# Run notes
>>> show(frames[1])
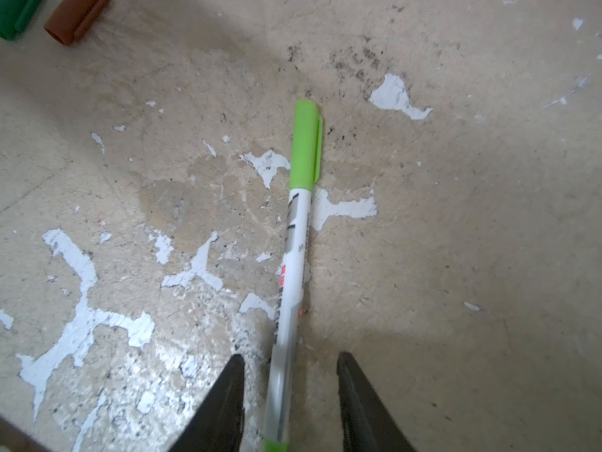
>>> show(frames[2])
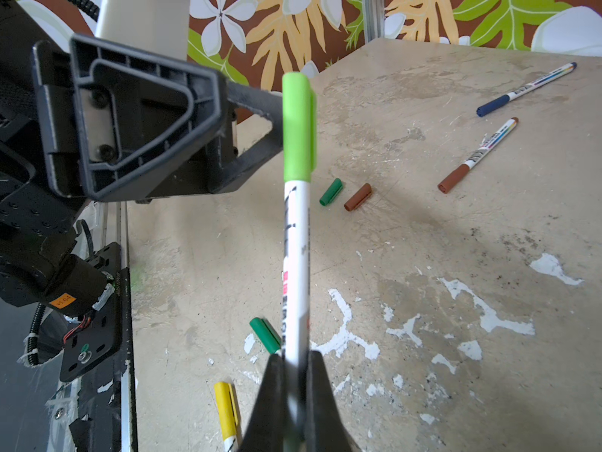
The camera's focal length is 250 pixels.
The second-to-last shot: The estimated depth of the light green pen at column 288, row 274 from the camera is 10.6cm.
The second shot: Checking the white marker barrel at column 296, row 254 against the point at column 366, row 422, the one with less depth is the white marker barrel at column 296, row 254.
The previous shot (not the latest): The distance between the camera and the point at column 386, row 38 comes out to 14.1cm.
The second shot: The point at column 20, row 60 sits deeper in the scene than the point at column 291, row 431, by 7.9cm.
